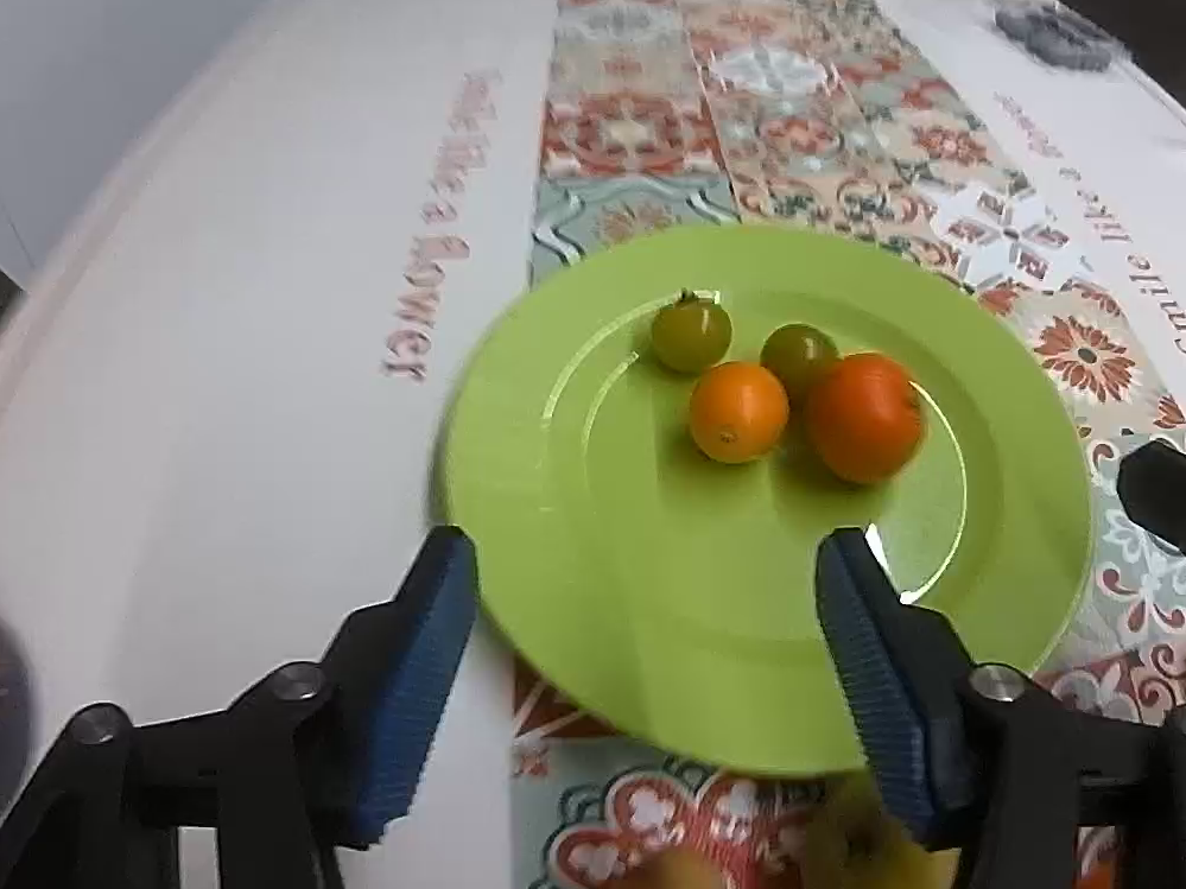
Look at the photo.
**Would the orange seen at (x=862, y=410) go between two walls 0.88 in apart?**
no

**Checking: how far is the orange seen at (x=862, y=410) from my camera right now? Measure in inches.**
I'd say 8 in.

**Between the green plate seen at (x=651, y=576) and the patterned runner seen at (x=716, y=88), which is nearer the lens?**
The green plate sits closer.

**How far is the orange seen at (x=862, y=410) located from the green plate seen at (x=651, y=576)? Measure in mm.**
It's about 81 mm.

